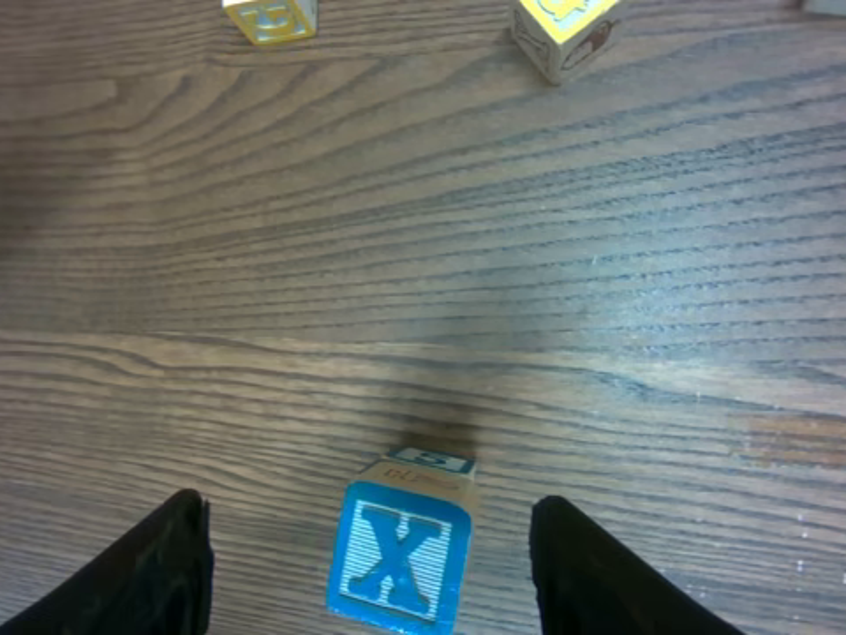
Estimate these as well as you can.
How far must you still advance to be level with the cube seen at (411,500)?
0.027 meters from the fingertips.

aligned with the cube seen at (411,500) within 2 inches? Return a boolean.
True

